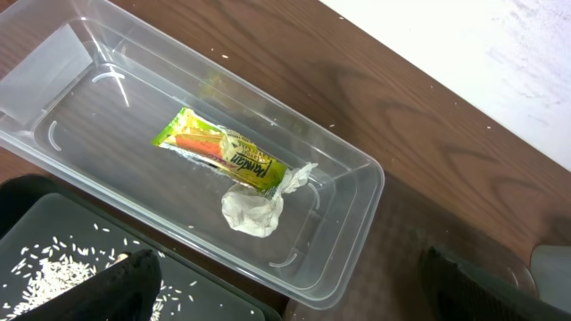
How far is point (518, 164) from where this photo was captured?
0.447m

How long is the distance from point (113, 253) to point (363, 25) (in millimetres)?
432

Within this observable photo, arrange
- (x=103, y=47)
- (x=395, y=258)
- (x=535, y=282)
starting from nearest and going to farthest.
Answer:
(x=103, y=47) < (x=395, y=258) < (x=535, y=282)

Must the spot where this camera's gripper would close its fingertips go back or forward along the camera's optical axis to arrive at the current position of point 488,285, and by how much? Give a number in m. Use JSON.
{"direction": "back", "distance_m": 0.029}

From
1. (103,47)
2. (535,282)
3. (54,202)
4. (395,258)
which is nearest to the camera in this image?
(54,202)

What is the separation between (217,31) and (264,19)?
0.070 metres

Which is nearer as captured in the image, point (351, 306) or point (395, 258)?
point (351, 306)

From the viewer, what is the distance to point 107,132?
0.299m

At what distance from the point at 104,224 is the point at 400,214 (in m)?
0.330

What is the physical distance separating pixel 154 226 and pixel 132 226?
0.163 ft

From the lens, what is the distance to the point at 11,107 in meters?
0.246

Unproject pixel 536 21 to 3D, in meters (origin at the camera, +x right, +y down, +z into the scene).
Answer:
(0.283, -0.158, 0.326)

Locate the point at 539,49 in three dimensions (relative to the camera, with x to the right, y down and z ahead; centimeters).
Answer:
(30.5, -13.5, 34.8)

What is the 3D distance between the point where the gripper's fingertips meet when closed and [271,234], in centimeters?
22.3

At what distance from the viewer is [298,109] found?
37.1 cm

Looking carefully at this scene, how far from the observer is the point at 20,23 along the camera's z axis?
0.219 m

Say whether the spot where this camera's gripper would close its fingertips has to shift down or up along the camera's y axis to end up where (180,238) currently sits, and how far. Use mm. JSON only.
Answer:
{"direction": "down", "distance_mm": 36}

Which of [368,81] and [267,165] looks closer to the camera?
[267,165]

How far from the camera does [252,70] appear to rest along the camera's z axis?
1.211ft

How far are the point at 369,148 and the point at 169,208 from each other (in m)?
0.254

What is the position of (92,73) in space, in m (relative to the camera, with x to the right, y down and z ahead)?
(-0.209, -0.094, 0.307)

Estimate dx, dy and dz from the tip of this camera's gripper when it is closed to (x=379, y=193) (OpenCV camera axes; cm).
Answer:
(8.1, -0.6, 15.5)

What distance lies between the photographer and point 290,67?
1.265 ft

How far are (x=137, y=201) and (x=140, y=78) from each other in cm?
13.7

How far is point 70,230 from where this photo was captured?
267mm

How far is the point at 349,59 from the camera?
1.363 feet

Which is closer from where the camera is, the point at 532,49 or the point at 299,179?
the point at 299,179
